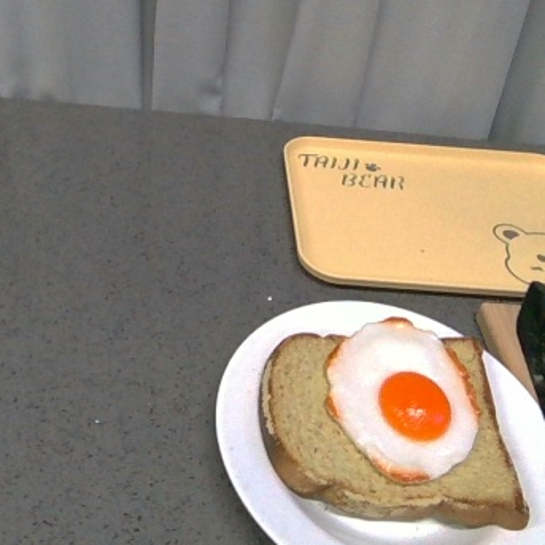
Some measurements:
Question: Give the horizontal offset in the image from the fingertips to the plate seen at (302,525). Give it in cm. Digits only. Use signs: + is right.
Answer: 4.8

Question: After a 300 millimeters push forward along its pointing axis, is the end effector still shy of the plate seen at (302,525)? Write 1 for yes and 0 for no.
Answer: 0

